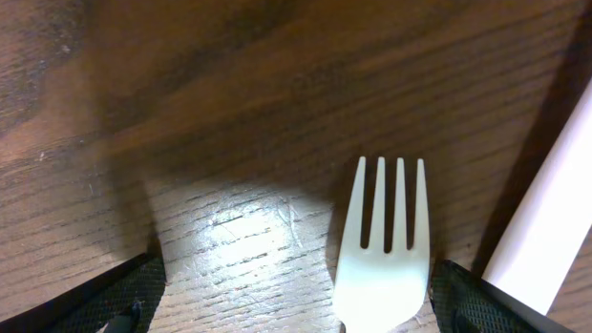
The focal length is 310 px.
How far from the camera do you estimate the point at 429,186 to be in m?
0.086

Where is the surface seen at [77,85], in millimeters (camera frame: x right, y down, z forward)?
(-54, -20, 76)

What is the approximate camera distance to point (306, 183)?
86 mm

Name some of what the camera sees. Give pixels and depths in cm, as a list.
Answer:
- white fork (382,281): 9.0 cm
- white handle (556,207): 8.1 cm

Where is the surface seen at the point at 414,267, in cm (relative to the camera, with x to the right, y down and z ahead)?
(3.4, 2.9, 8.9)

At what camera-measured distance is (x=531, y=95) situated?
0.076 m

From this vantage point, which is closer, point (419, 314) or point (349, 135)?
point (349, 135)

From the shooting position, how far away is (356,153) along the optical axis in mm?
82

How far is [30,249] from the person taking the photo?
9.5cm

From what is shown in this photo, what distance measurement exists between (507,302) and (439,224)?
1.06 inches

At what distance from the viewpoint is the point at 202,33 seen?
72 millimetres

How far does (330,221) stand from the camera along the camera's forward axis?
0.090m

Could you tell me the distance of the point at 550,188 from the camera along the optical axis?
80 mm

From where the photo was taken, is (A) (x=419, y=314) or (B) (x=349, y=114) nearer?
(B) (x=349, y=114)

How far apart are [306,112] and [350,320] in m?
0.066

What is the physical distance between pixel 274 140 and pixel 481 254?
0.072 metres

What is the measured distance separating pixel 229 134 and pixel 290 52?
0.025 meters
